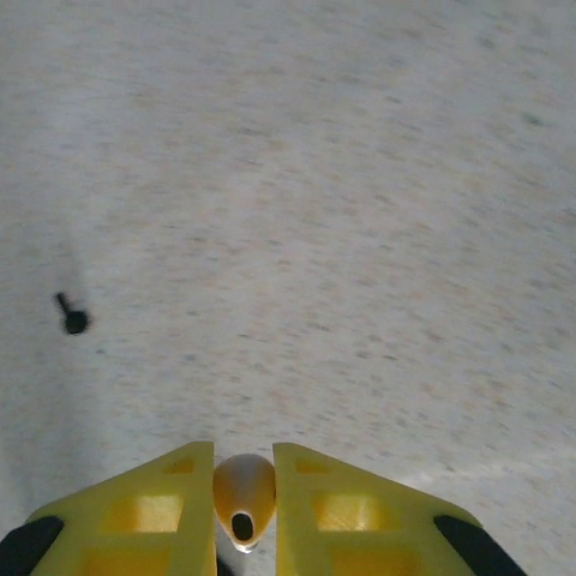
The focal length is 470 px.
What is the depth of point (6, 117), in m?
0.30
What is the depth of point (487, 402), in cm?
18.8
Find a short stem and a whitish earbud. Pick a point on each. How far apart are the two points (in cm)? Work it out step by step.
Short stem: at (72, 315), depth ≈ 29.7 cm
Whitish earbud: at (244, 495), depth ≈ 8.3 cm
Difference in the image plane ≈ 10.8 cm
Depth difference = 29.7 - 8.3 = 21.4 cm
Total distance = √(difference in the image plane² + depth difference²) = √(10.8² + 21.4²) = 24.0 cm
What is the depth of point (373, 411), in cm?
21.4
